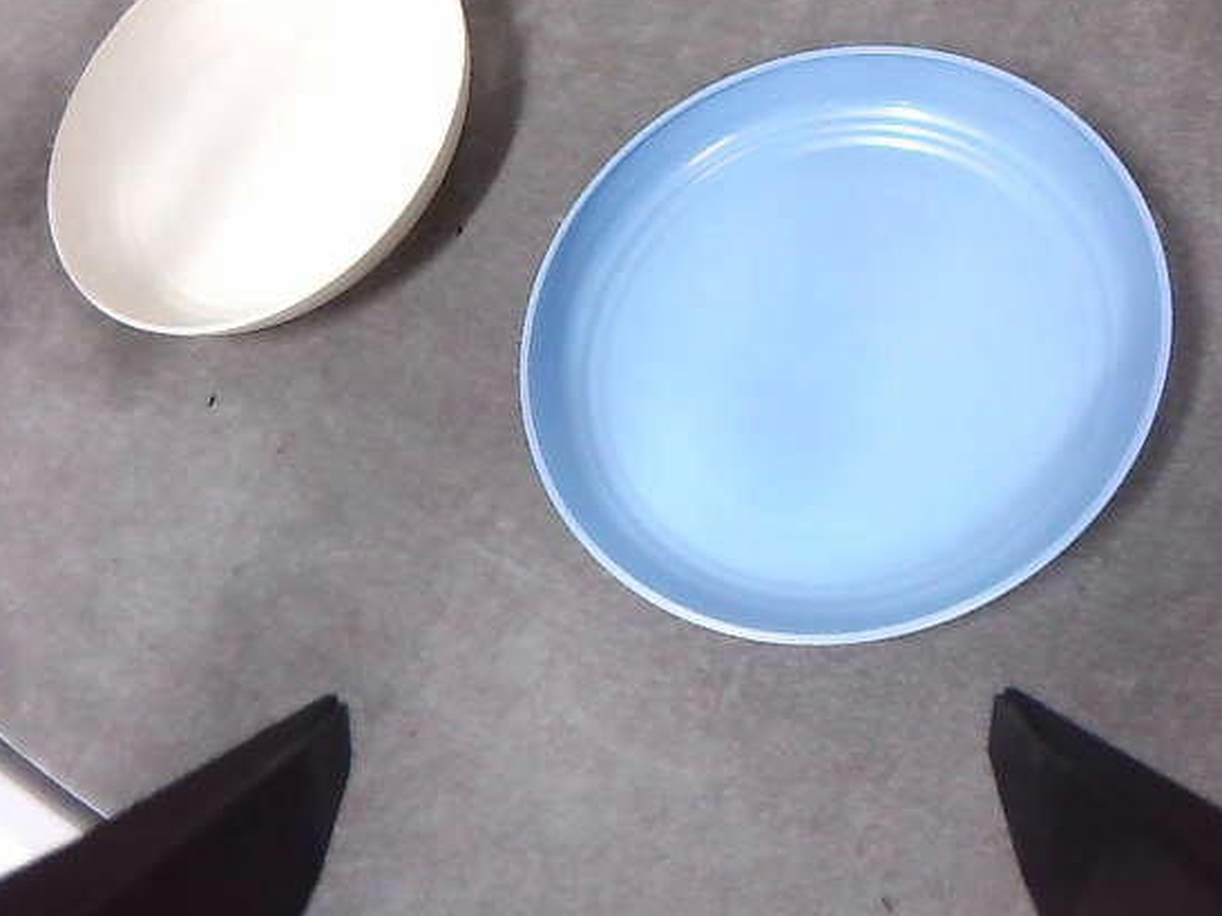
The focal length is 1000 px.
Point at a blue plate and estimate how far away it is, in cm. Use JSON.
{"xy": [847, 342], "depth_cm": 33.2}
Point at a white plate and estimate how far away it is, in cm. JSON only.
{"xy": [262, 135], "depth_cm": 43.4}
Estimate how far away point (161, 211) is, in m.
0.44
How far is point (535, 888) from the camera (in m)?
0.31
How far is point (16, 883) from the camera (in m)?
0.08
